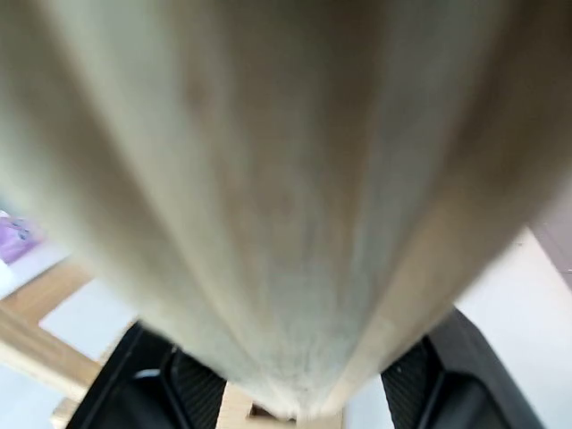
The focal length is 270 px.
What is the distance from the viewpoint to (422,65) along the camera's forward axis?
0.131ft

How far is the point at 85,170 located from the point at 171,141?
0.63 inches

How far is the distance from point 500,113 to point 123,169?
6.2 centimetres

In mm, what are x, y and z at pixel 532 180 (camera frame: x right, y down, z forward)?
(41, -9, 47)

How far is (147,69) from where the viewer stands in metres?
0.042

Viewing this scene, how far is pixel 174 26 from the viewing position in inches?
1.54

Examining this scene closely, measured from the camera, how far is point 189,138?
0.045 m

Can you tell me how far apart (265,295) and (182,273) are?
1.7 centimetres

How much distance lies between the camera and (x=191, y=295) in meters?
0.057

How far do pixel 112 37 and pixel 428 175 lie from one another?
5.4 centimetres

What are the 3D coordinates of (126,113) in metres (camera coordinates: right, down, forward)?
(-0.027, -0.019, 0.044)

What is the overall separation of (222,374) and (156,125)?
59mm

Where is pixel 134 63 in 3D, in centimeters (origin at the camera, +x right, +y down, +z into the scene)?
(-2.5, -2.6, 4.2)

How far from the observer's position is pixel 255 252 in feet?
0.168

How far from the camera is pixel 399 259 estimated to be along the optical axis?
5.2 centimetres

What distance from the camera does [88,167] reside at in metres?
0.047

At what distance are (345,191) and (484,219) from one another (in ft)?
0.093

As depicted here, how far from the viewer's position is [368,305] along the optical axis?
0.185ft
